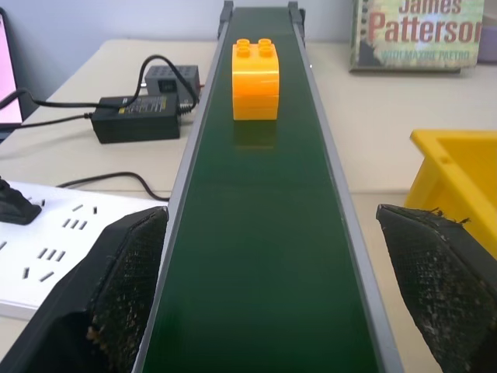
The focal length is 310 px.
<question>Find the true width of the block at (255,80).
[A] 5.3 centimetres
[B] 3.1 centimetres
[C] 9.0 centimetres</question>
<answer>[B] 3.1 centimetres</answer>
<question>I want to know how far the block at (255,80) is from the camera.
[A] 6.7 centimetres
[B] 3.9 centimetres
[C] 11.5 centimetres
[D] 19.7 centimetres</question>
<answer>[D] 19.7 centimetres</answer>
